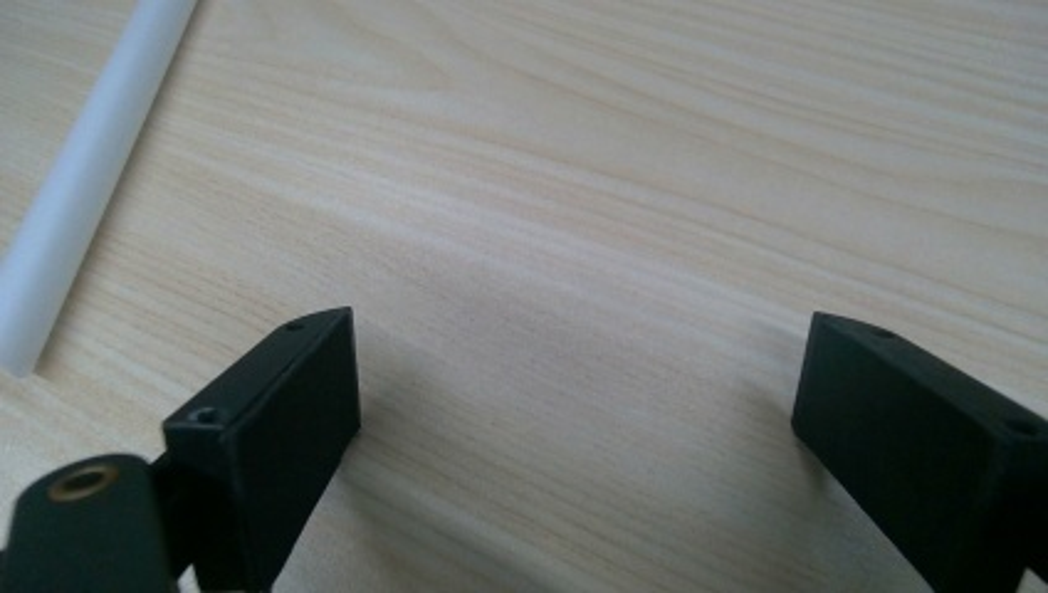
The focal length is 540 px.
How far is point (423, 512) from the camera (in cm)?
9.5
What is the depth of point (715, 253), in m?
0.121
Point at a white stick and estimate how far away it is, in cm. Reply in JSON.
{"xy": [53, 240], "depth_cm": 11.3}
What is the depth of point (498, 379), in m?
0.107
